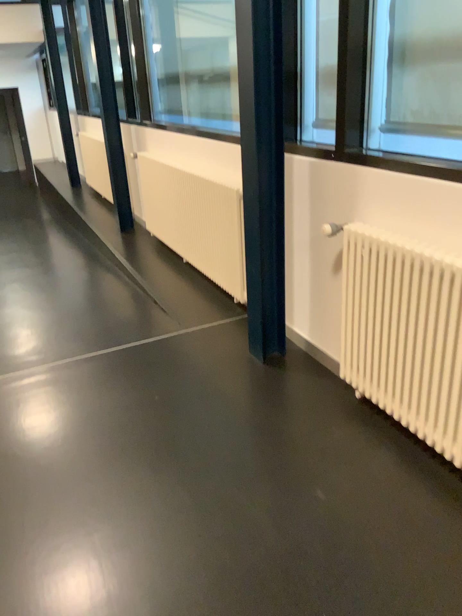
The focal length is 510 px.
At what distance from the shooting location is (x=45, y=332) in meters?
3.49

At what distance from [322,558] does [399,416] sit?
0.69m

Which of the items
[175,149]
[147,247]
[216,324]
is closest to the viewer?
[216,324]

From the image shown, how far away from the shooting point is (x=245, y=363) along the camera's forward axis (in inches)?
113

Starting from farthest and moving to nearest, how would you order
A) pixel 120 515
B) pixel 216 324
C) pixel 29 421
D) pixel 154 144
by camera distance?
pixel 154 144
pixel 216 324
pixel 29 421
pixel 120 515

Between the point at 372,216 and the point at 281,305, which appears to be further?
the point at 281,305

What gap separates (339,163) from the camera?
89.5 inches

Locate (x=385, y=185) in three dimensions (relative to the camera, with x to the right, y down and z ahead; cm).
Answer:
(61, -46, 203)

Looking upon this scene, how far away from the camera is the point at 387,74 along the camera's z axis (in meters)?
2.19

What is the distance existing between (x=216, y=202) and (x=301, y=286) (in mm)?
938

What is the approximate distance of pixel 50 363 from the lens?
119 inches

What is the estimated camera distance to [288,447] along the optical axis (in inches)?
85.7

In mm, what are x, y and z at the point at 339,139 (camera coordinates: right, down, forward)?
(489, -723, 2295)

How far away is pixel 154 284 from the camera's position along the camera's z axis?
13.4 ft

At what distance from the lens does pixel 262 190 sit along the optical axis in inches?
99.1

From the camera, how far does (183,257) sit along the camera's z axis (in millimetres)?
4352

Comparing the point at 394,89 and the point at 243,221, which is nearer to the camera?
the point at 394,89

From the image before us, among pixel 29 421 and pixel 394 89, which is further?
pixel 29 421

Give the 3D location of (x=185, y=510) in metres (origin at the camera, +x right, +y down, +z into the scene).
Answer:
(-0.16, 0.76, 1.88)

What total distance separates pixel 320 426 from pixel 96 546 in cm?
106

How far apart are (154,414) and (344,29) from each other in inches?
74.9

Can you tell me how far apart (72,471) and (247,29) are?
202cm

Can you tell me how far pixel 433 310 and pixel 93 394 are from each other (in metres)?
1.71
